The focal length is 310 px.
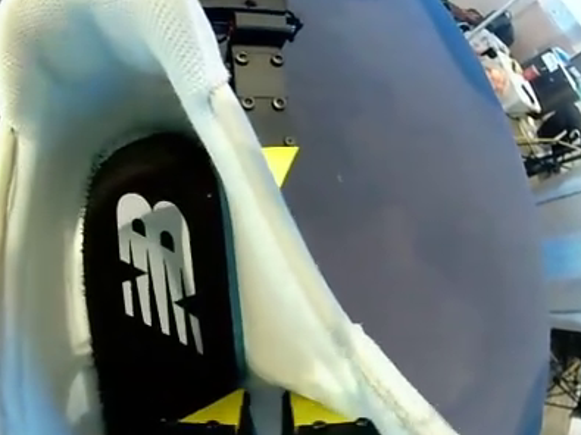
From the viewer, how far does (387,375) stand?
7.6cm

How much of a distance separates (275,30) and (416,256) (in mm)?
149

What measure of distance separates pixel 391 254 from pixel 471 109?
0.187m

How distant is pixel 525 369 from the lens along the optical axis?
20.3 centimetres

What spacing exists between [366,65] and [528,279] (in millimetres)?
234

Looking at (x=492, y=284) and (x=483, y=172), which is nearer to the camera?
(x=492, y=284)

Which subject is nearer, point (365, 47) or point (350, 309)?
point (350, 309)

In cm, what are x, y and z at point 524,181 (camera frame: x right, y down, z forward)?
(24.4, -5.0, 25.8)

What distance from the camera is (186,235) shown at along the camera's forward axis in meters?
0.104

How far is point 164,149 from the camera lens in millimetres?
108

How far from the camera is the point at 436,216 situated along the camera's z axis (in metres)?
0.197

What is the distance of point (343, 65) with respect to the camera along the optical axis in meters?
0.207

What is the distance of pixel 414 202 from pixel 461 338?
100mm

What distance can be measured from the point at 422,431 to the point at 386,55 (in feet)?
0.843

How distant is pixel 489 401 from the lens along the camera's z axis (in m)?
0.180

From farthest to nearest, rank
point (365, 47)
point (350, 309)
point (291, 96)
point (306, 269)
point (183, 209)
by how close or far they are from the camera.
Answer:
point (365, 47) > point (291, 96) > point (350, 309) > point (183, 209) > point (306, 269)

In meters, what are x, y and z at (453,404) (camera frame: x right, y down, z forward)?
(0.120, 0.125, 0.168)

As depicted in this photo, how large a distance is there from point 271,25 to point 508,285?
25.1 cm

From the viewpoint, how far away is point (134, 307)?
3.82 inches

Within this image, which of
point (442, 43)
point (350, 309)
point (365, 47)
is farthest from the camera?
point (442, 43)

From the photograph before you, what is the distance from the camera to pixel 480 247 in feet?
0.679

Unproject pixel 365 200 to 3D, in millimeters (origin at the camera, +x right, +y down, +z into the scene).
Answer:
(44, -11, 181)

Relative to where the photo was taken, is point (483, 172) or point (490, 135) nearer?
point (483, 172)
